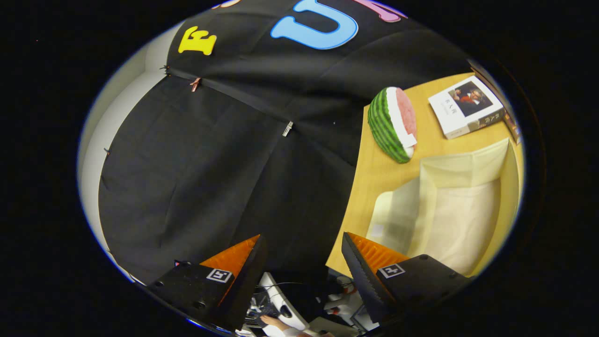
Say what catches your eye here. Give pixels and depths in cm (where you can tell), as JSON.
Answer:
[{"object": "watermelon-slice cushion", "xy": [393, 124], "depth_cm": 35.5}, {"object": "wooden table", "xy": [374, 172], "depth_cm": 51.8}, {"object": "cream storage box", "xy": [449, 206]}, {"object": "black cloth wall", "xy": [224, 164], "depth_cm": 75.2}, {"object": "white book", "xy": [465, 107]}]

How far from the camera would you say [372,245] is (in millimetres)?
109

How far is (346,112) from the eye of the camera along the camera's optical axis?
2.627 feet

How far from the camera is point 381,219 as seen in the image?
1.318 feet

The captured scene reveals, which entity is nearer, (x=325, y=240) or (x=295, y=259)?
(x=295, y=259)

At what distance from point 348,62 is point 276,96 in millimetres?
485

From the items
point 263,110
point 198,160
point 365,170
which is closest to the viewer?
point 365,170

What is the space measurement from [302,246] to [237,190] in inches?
21.32

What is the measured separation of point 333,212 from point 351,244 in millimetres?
918

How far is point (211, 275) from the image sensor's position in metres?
0.058

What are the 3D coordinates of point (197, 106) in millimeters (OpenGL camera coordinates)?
(-665, 486, -692)

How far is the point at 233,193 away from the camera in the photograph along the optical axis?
0.752m

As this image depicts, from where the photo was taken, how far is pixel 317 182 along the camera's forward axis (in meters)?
0.985

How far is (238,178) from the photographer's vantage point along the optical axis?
30.50 inches

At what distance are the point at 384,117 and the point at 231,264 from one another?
488 mm

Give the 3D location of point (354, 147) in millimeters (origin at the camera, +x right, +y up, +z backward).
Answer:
(369, 228, -1058)

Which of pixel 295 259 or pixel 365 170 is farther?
pixel 295 259

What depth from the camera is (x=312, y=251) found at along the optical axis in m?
0.878
